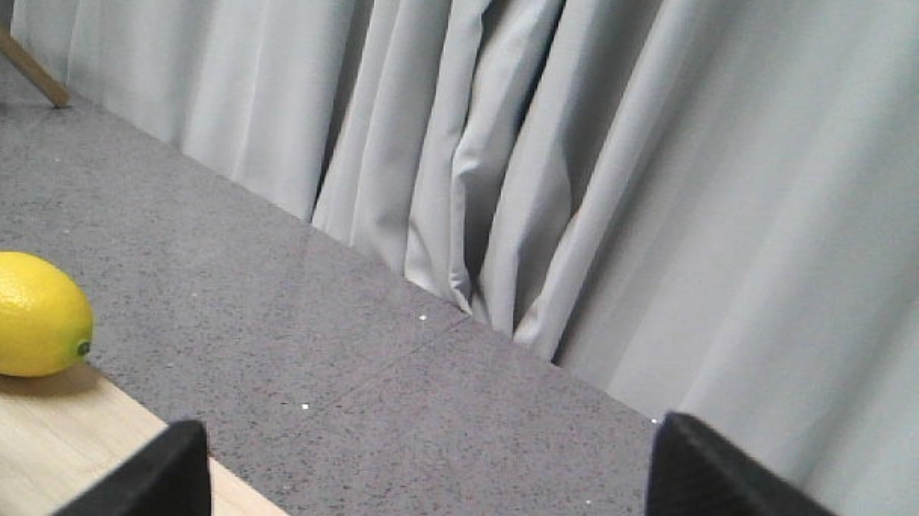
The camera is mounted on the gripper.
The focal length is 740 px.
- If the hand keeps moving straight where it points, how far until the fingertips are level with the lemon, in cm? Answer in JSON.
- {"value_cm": 26.1}
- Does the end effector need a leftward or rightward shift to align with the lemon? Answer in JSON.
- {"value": "left"}
